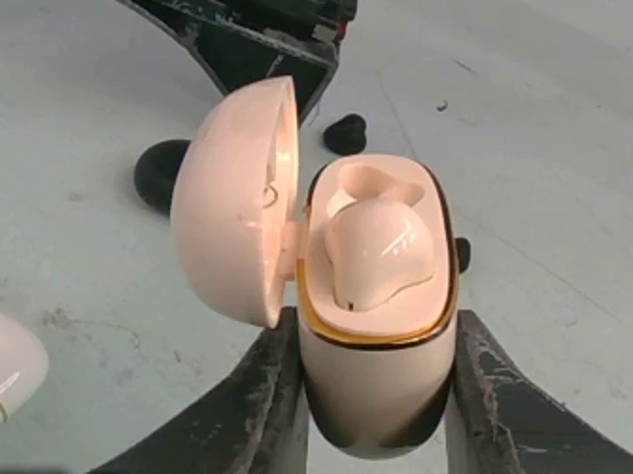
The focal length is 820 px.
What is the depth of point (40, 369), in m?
0.291
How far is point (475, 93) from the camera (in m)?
0.480
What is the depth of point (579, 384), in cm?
33.9
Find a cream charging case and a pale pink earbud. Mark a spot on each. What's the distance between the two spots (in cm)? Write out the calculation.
Cream charging case: at (250, 246), depth: about 10.2 cm
Pale pink earbud: at (378, 237), depth: about 10.8 cm
Difference in the image plane: about 1.6 cm
Depth difference = 10.8 - 10.2 = 0.6 cm
Distance = sqrt(difference in the image plane^2 + depth difference^2) = sqrt(1.6^2 + 0.6^2) = 1.7 cm
